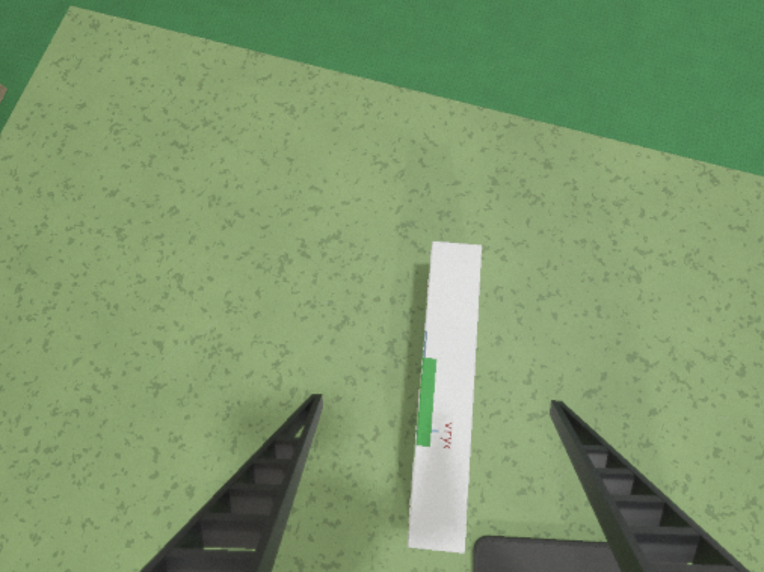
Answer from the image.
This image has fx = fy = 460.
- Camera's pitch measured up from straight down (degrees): 13
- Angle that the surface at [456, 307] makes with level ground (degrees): 0
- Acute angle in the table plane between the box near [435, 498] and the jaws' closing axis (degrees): 86
